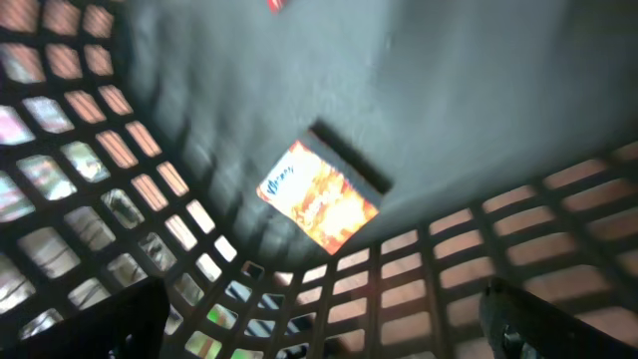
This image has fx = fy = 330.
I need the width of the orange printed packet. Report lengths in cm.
Side to side, the width of the orange printed packet is about 7.0 centimeters.
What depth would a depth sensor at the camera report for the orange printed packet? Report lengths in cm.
Along the camera's viewing axis, the orange printed packet is 21.7 centimeters out.
